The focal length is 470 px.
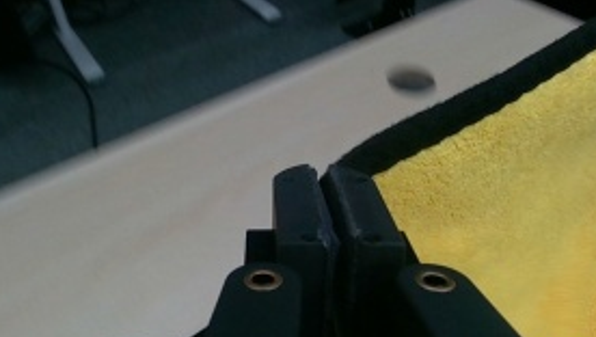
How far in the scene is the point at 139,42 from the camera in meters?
1.865

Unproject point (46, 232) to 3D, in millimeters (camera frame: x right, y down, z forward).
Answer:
(-188, 48, 340)

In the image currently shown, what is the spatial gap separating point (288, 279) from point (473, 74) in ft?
1.543

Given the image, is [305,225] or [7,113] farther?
[7,113]

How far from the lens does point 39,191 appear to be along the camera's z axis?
368 mm

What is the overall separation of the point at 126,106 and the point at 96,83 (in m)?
0.196

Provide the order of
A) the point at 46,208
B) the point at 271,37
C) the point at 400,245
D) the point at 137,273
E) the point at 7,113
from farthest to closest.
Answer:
the point at 271,37
the point at 7,113
the point at 46,208
the point at 137,273
the point at 400,245

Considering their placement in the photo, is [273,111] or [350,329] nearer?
[350,329]

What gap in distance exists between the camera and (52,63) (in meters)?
1.741

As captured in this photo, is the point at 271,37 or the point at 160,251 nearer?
the point at 160,251

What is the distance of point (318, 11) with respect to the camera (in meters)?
2.052

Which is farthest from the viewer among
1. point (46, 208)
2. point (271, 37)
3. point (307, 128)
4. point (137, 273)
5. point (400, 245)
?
point (271, 37)

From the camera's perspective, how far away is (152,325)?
11.47 inches

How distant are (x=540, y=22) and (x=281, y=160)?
0.387m

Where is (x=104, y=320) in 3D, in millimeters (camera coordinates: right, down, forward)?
(-124, 98, 293)

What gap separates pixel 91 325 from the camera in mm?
290

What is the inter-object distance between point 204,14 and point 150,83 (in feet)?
1.749

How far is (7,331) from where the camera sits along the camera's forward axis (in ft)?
0.936

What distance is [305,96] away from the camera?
1.512ft

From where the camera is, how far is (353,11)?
2.047 m

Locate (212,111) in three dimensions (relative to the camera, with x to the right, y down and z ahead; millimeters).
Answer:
(-82, -55, 443)

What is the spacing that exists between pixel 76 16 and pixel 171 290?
2.052 metres

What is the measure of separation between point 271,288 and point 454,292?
0.027m
